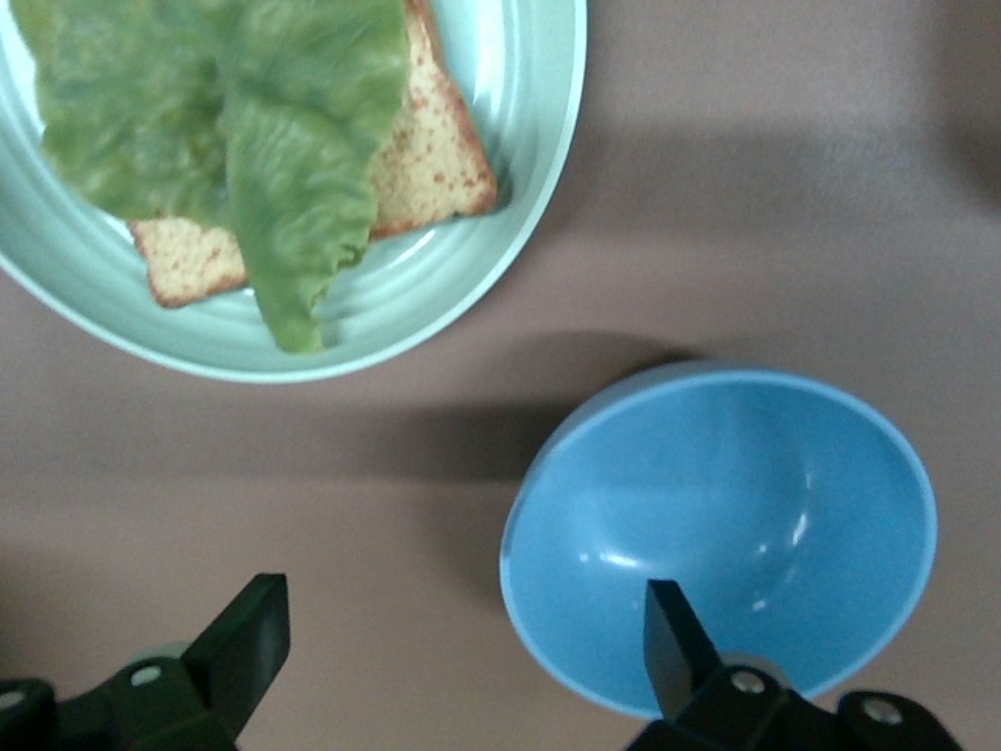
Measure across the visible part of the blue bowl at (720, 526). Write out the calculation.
True size ≈ 13.4 cm
Edge pixels: (500, 562), (936, 506)
Apparent size = sqrt((936 - 500)^2 + (562 - 506)^2) = 440 px
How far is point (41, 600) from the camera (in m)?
0.27
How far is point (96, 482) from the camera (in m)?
0.25
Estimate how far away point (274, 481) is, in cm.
24.6
